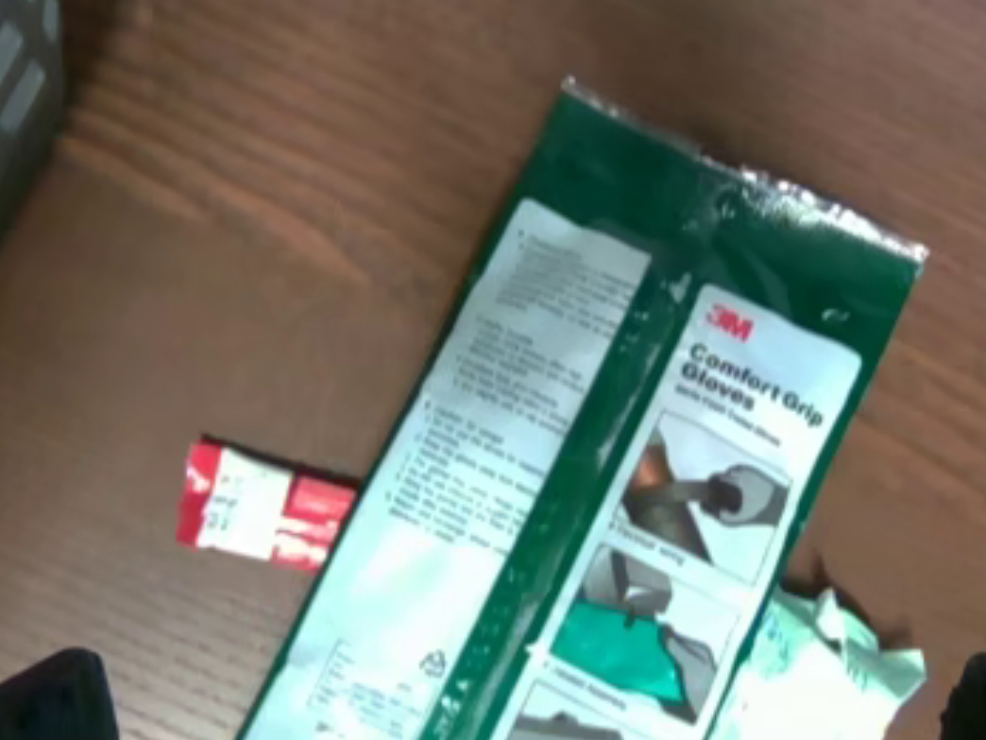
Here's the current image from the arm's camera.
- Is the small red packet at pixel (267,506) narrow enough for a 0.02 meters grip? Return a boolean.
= False
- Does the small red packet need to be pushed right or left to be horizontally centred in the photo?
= right
